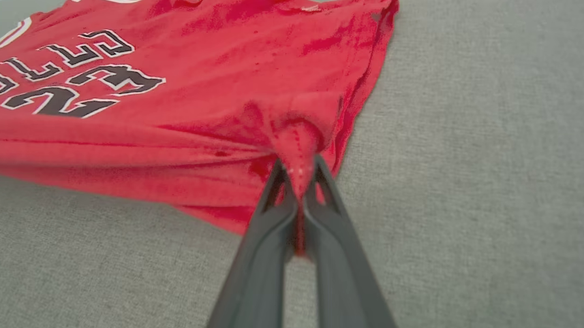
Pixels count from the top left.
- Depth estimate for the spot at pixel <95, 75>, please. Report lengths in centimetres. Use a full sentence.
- From where the picture was taken, the spot at pixel <95, 75> is about 27.7 cm away.
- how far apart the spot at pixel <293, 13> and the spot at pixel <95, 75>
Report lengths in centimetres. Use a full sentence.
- The real-world distance between the spot at pixel <293, 13> and the spot at pixel <95, 75> is approximately 18.2 cm.
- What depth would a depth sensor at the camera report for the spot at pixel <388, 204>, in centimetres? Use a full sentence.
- The spot at pixel <388, 204> is at a depth of 18.8 cm.
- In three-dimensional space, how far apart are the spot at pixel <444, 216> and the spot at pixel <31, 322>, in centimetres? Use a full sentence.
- Taking depth into account, the spot at pixel <444, 216> and the spot at pixel <31, 322> are 23.9 cm apart.
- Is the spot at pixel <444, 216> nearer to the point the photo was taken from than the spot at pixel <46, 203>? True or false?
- True.
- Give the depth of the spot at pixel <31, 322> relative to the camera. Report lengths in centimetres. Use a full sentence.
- From the viewpoint of this photo, the spot at pixel <31, 322> is 19.0 cm away.
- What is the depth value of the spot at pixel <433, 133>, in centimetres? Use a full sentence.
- The camera is separated from the spot at pixel <433, 133> by 20.8 cm.
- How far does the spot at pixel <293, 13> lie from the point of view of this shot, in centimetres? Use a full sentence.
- From where the picture was taken, the spot at pixel <293, 13> is about 30.1 cm away.
